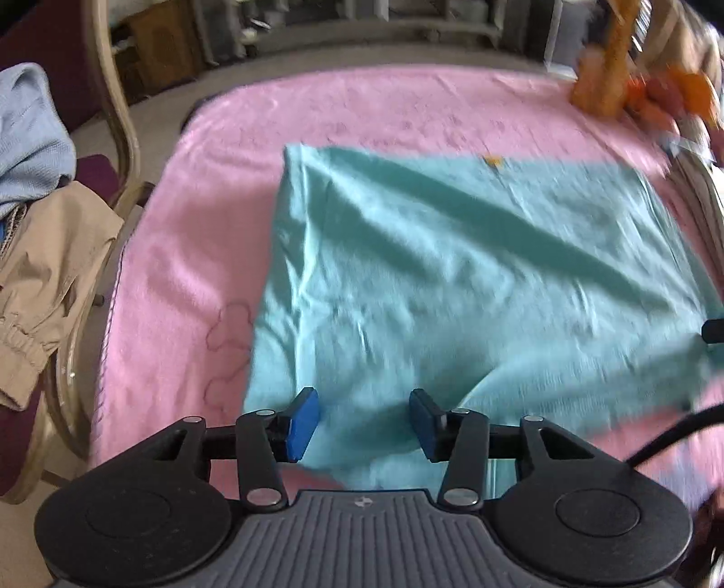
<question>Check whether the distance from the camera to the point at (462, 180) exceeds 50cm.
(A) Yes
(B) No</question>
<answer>(B) No</answer>
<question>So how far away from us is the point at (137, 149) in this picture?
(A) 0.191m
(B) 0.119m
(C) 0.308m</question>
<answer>(C) 0.308m</answer>
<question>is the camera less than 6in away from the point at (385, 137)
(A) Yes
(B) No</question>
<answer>(B) No</answer>
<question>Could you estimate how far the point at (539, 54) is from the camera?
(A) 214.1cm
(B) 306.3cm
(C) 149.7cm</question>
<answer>(C) 149.7cm</answer>
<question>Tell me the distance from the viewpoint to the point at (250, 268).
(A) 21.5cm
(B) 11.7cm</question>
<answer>(A) 21.5cm</answer>
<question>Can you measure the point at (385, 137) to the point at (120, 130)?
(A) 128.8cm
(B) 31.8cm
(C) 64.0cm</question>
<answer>(B) 31.8cm</answer>
